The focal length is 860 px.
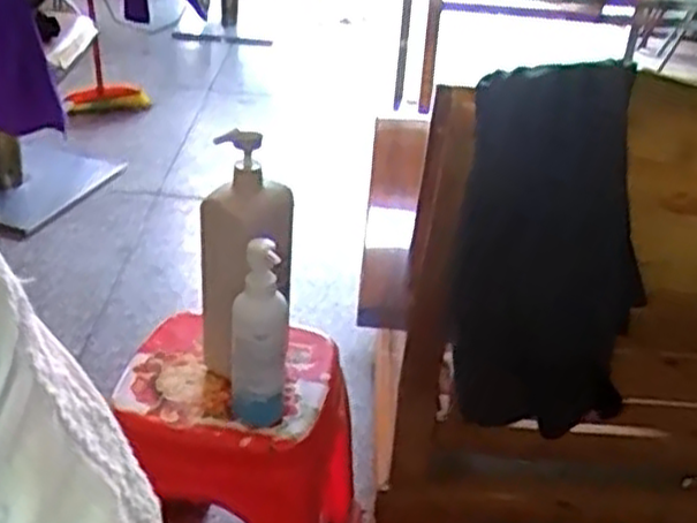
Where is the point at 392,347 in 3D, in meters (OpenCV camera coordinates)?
(0.089, 0.174, 1.742)

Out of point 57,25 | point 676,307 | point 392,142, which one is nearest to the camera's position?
point 676,307

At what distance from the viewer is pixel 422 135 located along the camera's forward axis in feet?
4.584

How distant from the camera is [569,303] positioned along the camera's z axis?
3.481 ft

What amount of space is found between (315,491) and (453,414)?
0.944 ft

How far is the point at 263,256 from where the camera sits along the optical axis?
38.48 inches

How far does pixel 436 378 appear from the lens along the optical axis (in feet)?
4.475

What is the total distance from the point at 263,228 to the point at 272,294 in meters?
0.078

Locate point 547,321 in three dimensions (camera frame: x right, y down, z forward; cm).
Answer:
(25.8, 7.8, 110.5)

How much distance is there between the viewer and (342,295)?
222.3 centimetres

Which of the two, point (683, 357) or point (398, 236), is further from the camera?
point (398, 236)

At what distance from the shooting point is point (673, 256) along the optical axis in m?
1.091

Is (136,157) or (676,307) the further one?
(136,157)

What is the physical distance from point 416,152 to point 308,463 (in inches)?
21.12

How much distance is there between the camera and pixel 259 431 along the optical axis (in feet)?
3.575

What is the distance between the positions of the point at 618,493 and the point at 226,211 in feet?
2.689

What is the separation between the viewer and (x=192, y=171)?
2725mm

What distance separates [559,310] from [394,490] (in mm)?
538

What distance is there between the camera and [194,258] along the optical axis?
2.643 meters

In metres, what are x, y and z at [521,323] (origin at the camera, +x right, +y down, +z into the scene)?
(0.231, 0.082, 1.141)

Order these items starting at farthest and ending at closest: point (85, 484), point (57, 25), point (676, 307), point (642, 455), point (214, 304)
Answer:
point (57, 25) > point (642, 455) > point (676, 307) > point (214, 304) > point (85, 484)

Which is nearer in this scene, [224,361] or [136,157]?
[224,361]

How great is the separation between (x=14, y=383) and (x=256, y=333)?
2.611ft
